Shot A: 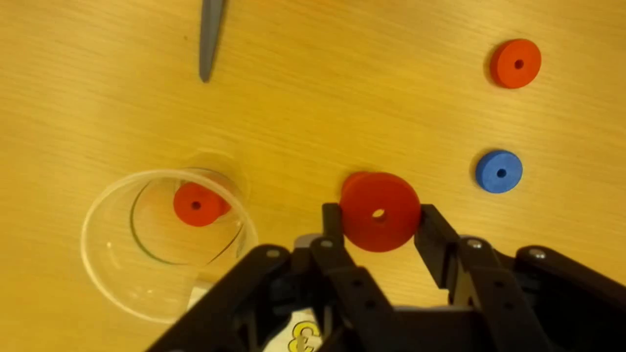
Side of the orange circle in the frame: right.
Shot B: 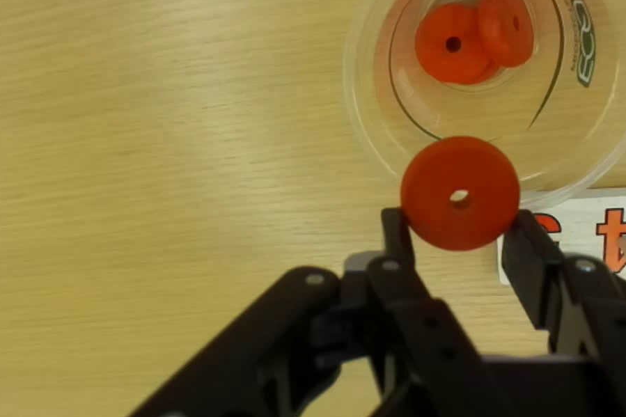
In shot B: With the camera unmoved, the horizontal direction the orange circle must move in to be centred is left.
